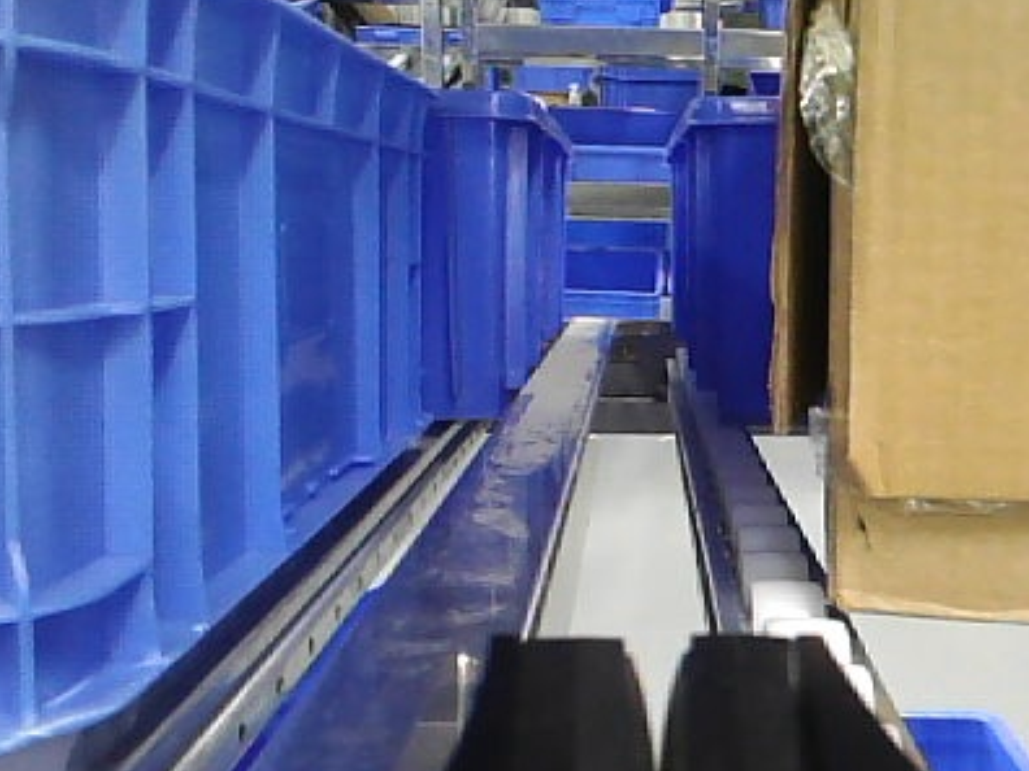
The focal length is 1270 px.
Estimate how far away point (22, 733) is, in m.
0.23
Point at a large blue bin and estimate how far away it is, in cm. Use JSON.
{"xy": [495, 183], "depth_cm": 62.5}
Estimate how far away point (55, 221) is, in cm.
23.6
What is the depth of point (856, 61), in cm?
31.9
